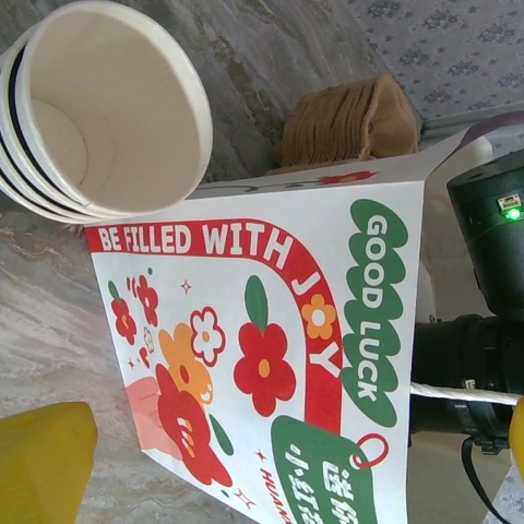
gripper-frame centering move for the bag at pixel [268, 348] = Left by 16 millimeters / down by 61 millimeters.
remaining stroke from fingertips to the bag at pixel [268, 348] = 109 millimeters.
